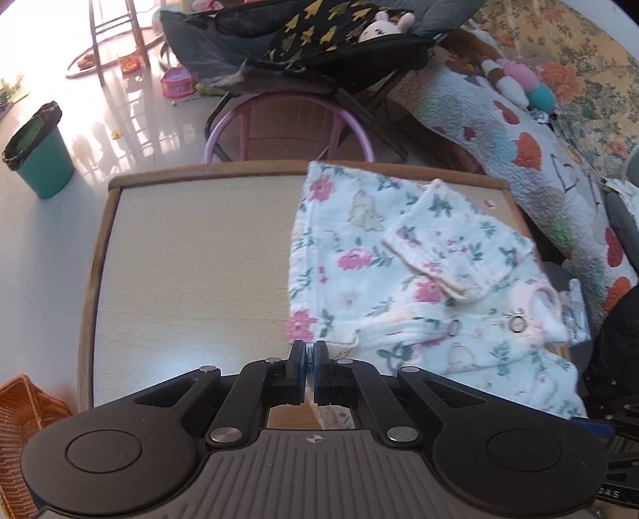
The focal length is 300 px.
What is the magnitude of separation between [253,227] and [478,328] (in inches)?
9.08

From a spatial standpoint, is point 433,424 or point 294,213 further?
point 294,213

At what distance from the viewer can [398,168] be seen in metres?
0.324

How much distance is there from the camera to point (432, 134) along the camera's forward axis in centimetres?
105.7

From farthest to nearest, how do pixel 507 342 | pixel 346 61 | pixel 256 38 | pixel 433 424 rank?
pixel 256 38 > pixel 346 61 > pixel 507 342 > pixel 433 424

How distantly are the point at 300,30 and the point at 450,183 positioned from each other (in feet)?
2.532

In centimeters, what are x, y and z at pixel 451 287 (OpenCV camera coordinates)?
(11.2, 1.1, 23.4)

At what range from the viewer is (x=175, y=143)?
0.927m

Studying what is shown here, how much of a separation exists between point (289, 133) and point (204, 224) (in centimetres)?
56.0

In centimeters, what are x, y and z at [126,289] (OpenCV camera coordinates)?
(-17.2, 1.3, 22.6)

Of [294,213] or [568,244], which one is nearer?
[294,213]

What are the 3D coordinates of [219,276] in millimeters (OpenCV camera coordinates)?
(-84, 2, 243)

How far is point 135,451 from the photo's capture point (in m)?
0.046

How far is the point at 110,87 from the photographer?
1095 millimetres

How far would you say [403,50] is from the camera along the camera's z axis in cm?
53.2

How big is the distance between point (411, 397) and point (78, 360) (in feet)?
0.858

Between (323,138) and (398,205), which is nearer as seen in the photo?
(398,205)

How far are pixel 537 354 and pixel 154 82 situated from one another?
1.762 meters

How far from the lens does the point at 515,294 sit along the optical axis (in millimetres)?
258

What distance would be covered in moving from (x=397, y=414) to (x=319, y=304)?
17.2 centimetres

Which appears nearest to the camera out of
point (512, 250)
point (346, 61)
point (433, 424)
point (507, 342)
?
point (433, 424)

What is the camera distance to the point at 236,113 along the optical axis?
0.571 meters

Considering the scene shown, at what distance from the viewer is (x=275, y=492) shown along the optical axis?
4.3 cm
